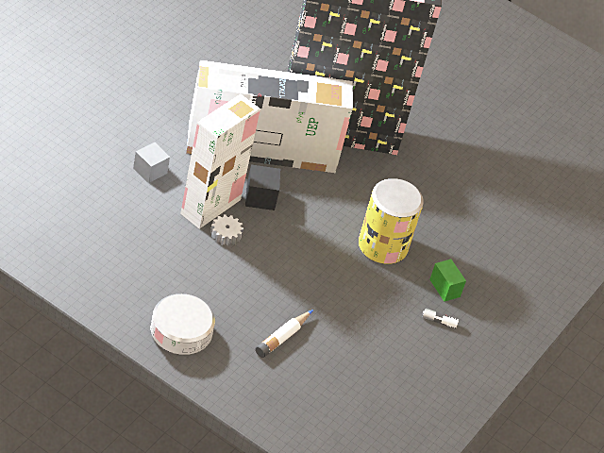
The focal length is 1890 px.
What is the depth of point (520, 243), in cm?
280.2
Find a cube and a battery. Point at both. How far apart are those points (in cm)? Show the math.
Cube: pixel (262, 187), depth ~ 272.7 cm
Battery: pixel (440, 318), depth ~ 265.9 cm
Gap across the image ~ 31.3 cm
Depth gap = 272.7 - 265.9 = 6.8 cm
Total distance = sqrt(gap across the image**2 + depth gap**2) = sqrt(31.3**2 + 6.8**2) = 32.0 cm
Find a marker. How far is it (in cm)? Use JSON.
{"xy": [281, 335], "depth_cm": 258.2}
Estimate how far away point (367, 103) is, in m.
2.806
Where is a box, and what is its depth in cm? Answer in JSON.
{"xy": [286, 115], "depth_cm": 274.6}
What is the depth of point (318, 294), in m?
2.666
